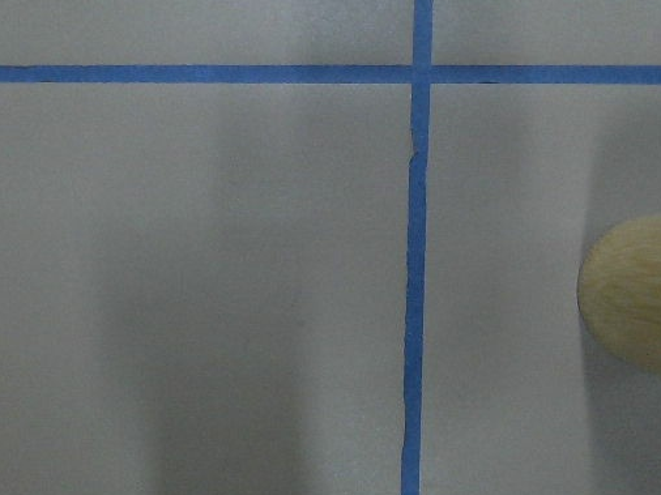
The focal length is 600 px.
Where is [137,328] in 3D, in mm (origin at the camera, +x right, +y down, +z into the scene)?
(-109, 46, 340)

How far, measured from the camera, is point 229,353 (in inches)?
13.32

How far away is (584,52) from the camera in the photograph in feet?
1.074

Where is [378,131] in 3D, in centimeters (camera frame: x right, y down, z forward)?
(2.6, -6.4, 33.3)

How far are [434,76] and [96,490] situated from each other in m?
0.302

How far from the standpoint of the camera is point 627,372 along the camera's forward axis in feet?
1.082

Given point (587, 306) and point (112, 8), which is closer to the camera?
point (587, 306)

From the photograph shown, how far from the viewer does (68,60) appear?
13.35 inches

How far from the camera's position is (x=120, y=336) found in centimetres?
34.1

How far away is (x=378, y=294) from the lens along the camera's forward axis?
0.334 meters

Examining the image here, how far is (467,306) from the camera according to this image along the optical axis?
0.333m

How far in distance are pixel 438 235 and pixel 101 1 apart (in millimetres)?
230

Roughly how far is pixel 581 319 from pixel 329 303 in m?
0.137

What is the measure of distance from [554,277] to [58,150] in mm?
286

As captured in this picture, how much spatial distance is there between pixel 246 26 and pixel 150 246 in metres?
0.134

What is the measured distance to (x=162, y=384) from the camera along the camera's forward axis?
1.116 feet

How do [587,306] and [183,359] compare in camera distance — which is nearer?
[587,306]

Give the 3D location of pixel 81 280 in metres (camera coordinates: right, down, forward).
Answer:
(-0.142, 0.019, 0.341)

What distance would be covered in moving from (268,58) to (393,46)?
0.069 metres

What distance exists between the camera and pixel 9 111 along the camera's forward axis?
1.119 feet
